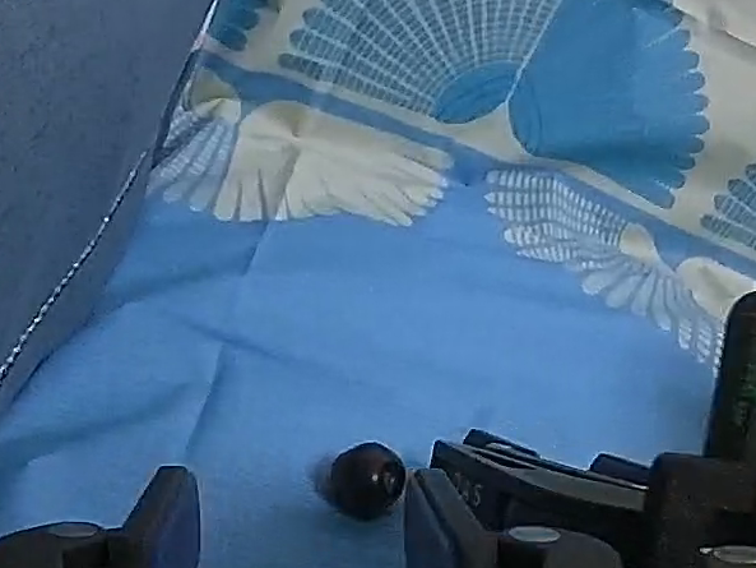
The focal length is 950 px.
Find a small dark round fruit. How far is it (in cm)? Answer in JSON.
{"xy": [365, 481], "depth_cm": 32.8}
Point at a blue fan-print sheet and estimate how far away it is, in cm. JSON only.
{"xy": [413, 229], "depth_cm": 51.9}
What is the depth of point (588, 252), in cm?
57.0
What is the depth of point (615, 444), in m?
0.418
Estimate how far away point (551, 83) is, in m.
0.572
